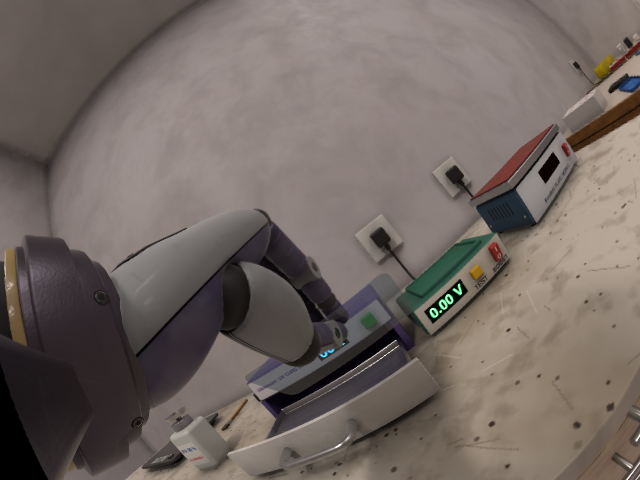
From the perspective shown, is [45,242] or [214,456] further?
[214,456]

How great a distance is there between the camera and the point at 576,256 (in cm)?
13.4

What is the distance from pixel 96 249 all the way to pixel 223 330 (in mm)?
1014

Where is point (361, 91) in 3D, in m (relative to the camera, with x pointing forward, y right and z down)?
(0.612, 0.120, -0.429)

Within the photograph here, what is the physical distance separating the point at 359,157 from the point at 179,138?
1.891ft

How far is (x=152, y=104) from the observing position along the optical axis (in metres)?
0.701

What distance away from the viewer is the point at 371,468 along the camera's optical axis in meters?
0.120

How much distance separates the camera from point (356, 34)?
639 millimetres

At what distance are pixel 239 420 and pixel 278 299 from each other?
485 millimetres

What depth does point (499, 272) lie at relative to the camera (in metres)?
0.249

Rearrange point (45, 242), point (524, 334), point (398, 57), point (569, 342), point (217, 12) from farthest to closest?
point (217, 12) → point (398, 57) → point (524, 334) → point (569, 342) → point (45, 242)

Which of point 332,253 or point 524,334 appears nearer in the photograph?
point 524,334

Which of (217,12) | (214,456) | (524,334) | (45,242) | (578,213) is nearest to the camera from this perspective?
(45,242)

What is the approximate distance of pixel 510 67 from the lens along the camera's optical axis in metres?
0.572

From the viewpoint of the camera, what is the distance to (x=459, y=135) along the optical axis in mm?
571

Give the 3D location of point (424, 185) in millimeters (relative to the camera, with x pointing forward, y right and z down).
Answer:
(570, 264, -138)

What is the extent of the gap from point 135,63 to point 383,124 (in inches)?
50.34

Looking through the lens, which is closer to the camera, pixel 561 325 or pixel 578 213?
pixel 561 325

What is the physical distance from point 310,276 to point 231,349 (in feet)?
1.803

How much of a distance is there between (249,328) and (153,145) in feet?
2.924

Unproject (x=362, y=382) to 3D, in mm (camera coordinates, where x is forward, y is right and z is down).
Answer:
(248, 49, 165)

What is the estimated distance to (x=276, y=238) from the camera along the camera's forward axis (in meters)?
0.141

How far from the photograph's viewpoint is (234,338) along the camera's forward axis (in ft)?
0.269
